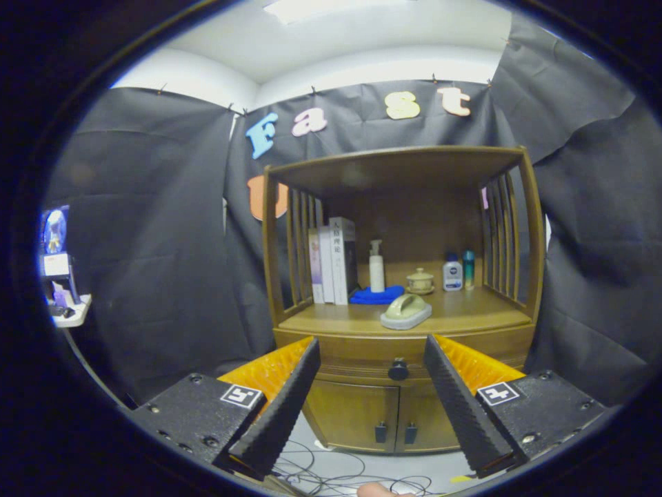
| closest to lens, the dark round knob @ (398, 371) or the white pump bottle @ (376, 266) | The dark round knob. |
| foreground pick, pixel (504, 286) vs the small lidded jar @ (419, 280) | Pixel (504, 286). |
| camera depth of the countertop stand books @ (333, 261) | 61.5 cm. |
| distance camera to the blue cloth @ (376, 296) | 60.3 cm. |
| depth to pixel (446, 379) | 8.4 cm. |
